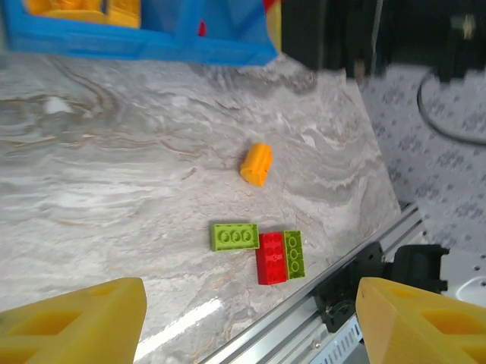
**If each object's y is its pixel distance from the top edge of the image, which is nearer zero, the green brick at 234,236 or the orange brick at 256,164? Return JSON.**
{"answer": "the orange brick"}

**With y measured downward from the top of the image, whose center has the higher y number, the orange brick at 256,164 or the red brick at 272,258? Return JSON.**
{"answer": "the red brick"}

